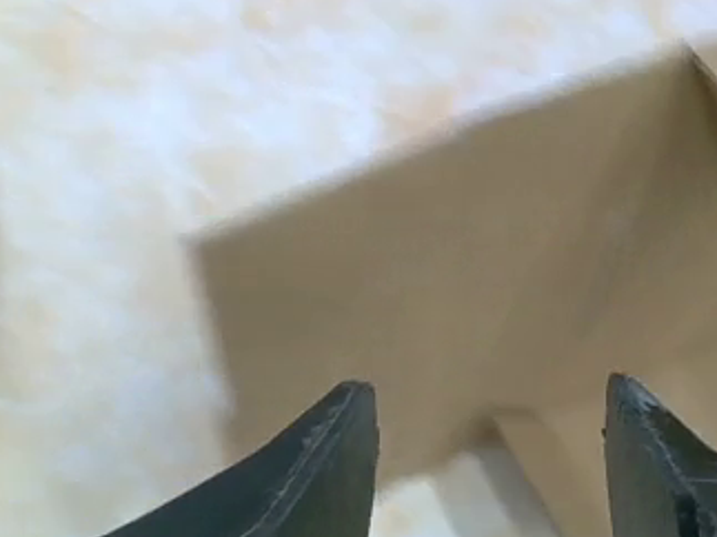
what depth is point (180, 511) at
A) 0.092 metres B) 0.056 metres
A)
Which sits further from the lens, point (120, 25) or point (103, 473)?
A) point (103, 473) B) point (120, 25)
B)
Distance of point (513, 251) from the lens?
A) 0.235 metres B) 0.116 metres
A)
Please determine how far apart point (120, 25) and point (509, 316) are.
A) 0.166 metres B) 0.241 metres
B)
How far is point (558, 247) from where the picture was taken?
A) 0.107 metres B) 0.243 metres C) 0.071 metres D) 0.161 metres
B)
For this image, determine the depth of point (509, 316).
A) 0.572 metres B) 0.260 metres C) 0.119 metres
B)
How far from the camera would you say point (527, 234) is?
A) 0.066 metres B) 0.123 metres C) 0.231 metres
C)
